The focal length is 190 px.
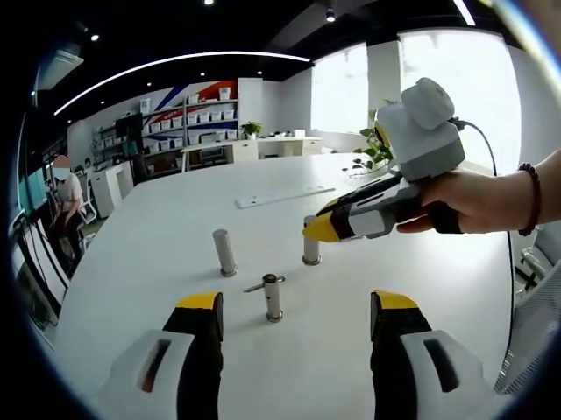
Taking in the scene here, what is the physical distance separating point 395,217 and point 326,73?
4.457m

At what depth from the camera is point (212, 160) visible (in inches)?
151.64

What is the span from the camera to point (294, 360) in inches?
5.33

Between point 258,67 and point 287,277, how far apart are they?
593.9 centimetres

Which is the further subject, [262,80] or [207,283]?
[262,80]

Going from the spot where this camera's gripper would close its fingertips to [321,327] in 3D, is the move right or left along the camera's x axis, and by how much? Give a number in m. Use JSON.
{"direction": "right", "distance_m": 0.026}

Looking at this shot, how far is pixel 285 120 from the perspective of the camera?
16.911 ft

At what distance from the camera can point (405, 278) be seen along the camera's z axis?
0.224 m

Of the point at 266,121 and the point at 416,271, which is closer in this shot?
the point at 416,271

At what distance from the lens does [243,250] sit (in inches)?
11.46

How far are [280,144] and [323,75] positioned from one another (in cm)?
198.0

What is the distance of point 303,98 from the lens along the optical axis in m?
4.176

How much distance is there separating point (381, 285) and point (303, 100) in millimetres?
5008

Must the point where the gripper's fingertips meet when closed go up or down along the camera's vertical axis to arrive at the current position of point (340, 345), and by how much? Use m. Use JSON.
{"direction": "down", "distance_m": 0.074}

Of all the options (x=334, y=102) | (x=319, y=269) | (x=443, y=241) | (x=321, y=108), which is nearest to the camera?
(x=319, y=269)

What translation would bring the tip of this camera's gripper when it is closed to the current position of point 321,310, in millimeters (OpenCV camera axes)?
(28, 52, 75)

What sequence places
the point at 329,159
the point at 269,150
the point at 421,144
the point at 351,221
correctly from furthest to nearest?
the point at 269,150
the point at 329,159
the point at 351,221
the point at 421,144

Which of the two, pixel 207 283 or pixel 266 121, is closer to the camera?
pixel 207 283

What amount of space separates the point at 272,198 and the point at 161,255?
12.24 inches

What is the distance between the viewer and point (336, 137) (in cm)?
354.4

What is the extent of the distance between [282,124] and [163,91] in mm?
3942

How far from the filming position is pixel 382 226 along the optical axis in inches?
5.68

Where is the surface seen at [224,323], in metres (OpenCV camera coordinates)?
(-0.076, 0.121, 0.169)

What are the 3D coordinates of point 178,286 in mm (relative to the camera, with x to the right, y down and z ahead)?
(-160, 101, 208)

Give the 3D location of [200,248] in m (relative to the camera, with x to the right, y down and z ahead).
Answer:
(-0.162, 0.060, 0.291)

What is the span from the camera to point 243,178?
2.200 feet

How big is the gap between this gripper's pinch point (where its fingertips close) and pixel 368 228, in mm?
87
